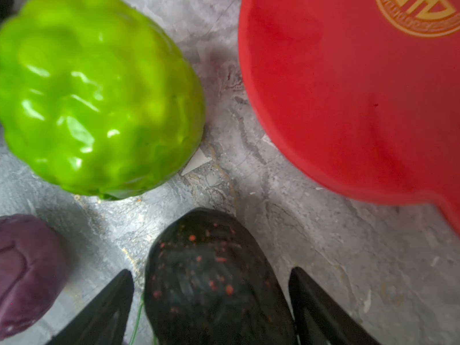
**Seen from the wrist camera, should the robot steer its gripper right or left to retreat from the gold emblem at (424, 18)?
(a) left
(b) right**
(a)

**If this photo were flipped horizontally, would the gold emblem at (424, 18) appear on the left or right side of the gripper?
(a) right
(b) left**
(b)

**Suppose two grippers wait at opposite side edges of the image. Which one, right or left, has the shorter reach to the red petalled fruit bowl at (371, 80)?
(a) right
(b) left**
(a)

